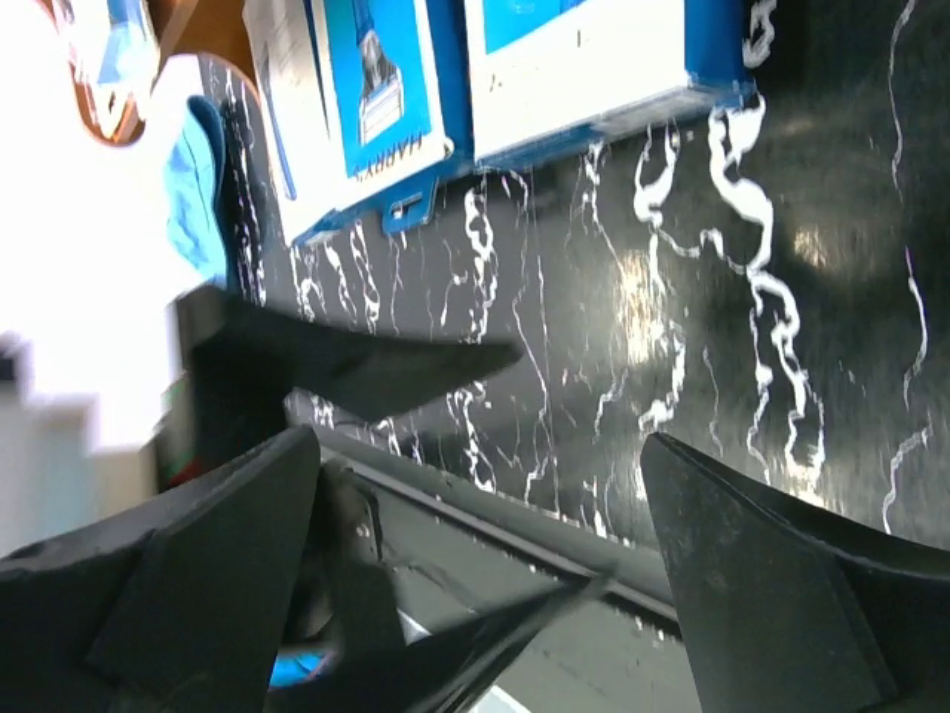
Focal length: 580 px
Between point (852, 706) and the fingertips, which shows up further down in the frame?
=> point (852, 706)
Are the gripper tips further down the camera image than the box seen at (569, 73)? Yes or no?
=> yes
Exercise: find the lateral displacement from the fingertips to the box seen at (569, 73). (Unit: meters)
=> right by 0.03 m
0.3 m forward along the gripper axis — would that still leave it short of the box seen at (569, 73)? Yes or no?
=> no
